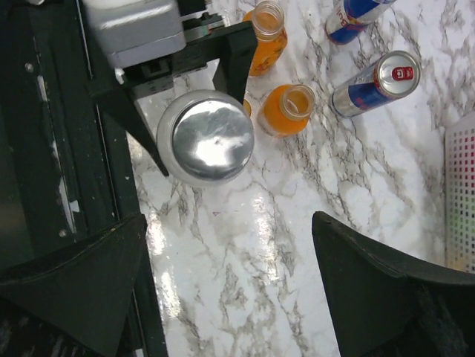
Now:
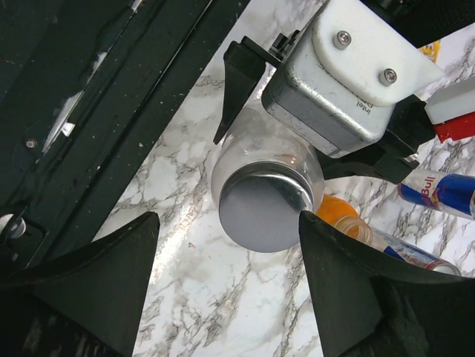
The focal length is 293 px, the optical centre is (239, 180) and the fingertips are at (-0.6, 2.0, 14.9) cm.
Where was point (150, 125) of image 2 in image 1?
[120, 159]
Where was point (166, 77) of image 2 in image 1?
[103, 120]
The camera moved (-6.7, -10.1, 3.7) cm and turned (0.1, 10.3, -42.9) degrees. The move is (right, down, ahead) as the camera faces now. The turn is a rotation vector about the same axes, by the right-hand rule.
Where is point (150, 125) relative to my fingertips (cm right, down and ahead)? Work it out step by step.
In image 1: (120, 159)
Lens distortion: small
With the camera's turn undone = (120, 159) rotated by (-0.1, -10.3, 42.9) degrees = (110, 56)
Parallax in y = 56 - 125 = -69 px
Pixels from centre = 56 - 180 = -124 px
Depth = (focal length × move down - pixels from centre × move ahead) / parallax = (293 × (-10.1) - (-124) × 3.7) / (-69) = (-2959.3 - (-458.8)) / (-69) = -2500.5 / (-69) = 36.2 cm
Right of the camera = (x - centre x) × depth / focal length = (150 - 239) × 36.2 / 293 = -11.0 cm
Down from the camera = (y - centre y) × depth / focal length = (125 - 180) × 36.2 / 293 = -6.8 cm
From the fingertips = (right, down, depth) - fingertips = (-11.0, -6.8, 36.2) - (-0.6, 2.0, 14.9) = (-10.4, -8.8, 21.3) cm
Would closing now pinch that exact spot? no
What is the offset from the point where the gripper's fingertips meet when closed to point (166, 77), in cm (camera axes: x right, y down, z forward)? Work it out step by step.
In image 1: (103, 120)
Lens distortion: small
With the camera's turn undone = (103, 120) rotated by (-0.1, -10.3, 42.9) degrees = (125, 13)
Parallax in y = 13 - 77 = -64 px
Pixels from centre = 13 - 180 = -167 px
Depth = (focal length × move down - pixels from centre × move ahead) / parallax = (293 × (-10.1) - (-167) × 3.7) / (-64) = (-2959.3 - (-617.9)) / (-64) = -2341.4 / (-64) = 36.6 cm
Right of the camera = (x - centre x) × depth / focal length = (166 - 239) × 36.6 / 293 = -9.1 cm
Down from the camera = (y - centre y) × depth / focal length = (77 - 180) × 36.6 / 293 = -12.9 cm
From the fingertips = (right, down, depth) - fingertips = (-9.1, -12.9, 36.6) - (-0.6, 2.0, 14.9) = (-8.5, -14.9, 21.7) cm
Would closing now pinch that exact spot? no
